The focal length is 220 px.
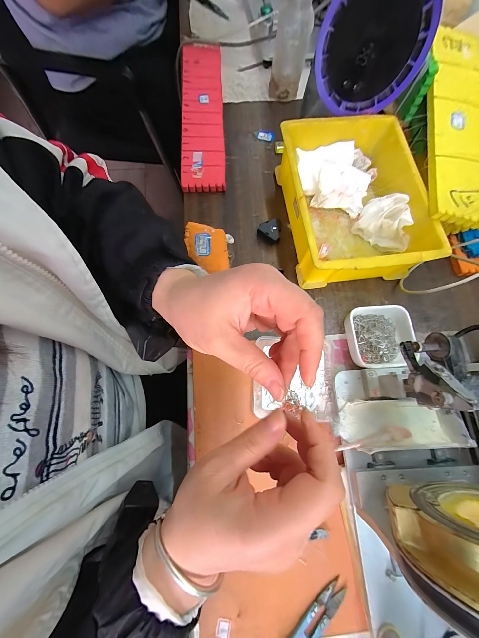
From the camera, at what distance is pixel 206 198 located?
38.6 cm

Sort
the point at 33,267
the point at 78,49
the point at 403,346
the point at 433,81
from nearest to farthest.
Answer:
the point at 33,267 < the point at 403,346 < the point at 433,81 < the point at 78,49

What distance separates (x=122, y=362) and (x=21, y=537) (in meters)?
0.155

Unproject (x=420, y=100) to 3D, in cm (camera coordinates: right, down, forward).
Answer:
(28.3, -33.9, 36.4)

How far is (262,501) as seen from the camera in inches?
4.72

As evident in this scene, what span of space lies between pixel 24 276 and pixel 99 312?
0.058m

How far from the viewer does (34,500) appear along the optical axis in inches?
5.75

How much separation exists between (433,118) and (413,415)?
40.7cm

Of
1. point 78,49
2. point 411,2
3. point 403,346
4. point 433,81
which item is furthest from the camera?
point 78,49

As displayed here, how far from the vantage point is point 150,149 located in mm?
712

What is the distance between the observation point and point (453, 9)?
0.493 metres

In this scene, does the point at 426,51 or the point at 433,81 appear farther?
the point at 433,81

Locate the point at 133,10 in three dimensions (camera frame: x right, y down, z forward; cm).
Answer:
(-26.3, -76.5, 59.1)

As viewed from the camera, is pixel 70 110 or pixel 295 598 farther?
pixel 70 110

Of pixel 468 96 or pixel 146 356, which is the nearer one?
pixel 146 356

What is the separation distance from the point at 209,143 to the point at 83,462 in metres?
0.490

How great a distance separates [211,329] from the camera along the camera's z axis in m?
0.152

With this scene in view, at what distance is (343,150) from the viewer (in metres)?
0.370

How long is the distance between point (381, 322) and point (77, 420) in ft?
1.225

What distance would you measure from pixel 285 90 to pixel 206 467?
631 millimetres

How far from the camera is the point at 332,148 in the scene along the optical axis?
37.1cm

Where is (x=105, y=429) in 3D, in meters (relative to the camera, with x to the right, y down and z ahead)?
(-0.149, 0.125, 0.243)

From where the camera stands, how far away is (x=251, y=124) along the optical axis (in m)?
0.449
